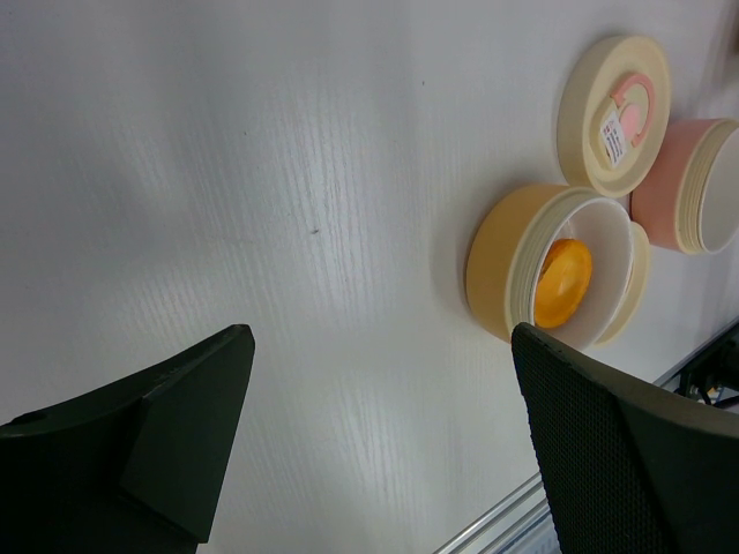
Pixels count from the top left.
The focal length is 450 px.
Seen from the camera, the surface at (91,331) lies at a depth of 189 mm.
The surface at (438,444) sits 341 mm from the camera.
Between the surface at (101,369) and the surface at (361,494), the more distant from the lens is the surface at (361,494).
The distance from the camera to the surface at (432,287) is 292 mm.
The distance from the camera to the surface at (405,401) comes out to 308 mm.
The surface at (392,304) has a depth from the camera of 277 mm.
The surface at (101,369) and the surface at (438,444) are 238 mm apart.
